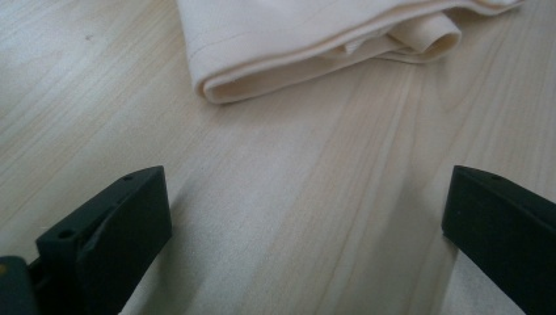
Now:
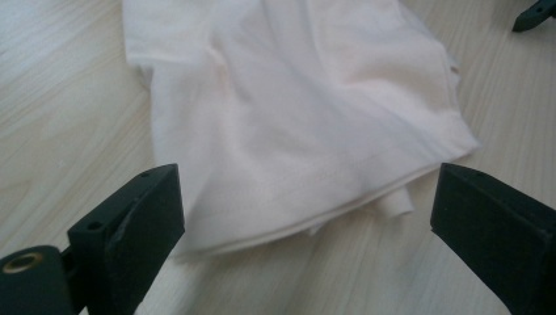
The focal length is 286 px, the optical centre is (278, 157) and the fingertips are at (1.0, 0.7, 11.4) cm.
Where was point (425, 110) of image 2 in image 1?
out of view
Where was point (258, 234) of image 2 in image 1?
[291, 49]
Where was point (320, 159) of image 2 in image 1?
out of view
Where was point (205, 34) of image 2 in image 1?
out of view
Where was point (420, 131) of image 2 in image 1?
out of view
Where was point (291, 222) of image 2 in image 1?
[326, 35]
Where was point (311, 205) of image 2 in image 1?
[345, 17]
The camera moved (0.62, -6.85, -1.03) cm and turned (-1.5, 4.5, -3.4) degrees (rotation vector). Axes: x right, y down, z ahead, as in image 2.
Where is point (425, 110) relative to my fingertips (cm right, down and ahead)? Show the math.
Same point in image 1: out of view, so can't triangulate
Depth by eye ≈ 16.2 cm
Right of the camera = (x - centre x) * depth / focal length = (425 - 278) * 16.2 / 286 = 8.3 cm
Down from the camera = (y - centre y) * depth / focal length = (110 - 157) * 16.2 / 286 = -2.7 cm
Offset = (right, down, depth) - fingertips = (8.3, -2.7, 16.2) - (1.0, 0.7, 11.4) = (7.3, -3.4, 4.8) cm
Would the fingertips close on that exact spot? no
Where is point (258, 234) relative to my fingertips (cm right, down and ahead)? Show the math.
Same point in image 1: (291, 49)
Lens distortion: small
Without the rotation = (291, 49) rotated by (1.5, -4.5, 3.4) degrees = (275, 41)
Disparity in y = 41 - 234 = -193 px
Pixels from centre = 41 - 157 = -116 px
Depth = (focal length * move down - pixels from centre * move ahead) / disparity = (286 * (-6.85) - (-116) * (-1.03)) / (-193) = (-1959.1 - 119.48) / (-193) = -2078.58 / (-193) = 10.8 cm
Right of the camera = (x - centre x) * depth / focal length = (258 - 278) * 10.8 / 286 = -0.8 cm
Down from the camera = (y - centre y) * depth / focal length = (234 - 157) * 10.8 / 286 = 2.9 cm
Offset = (right, down, depth) - fingertips = (-0.8, 2.9, 10.8) - (1.0, 0.7, 11.4) = (-1.8, 2.2, -0.6) cm
Would the fingertips close on that exact spot? no
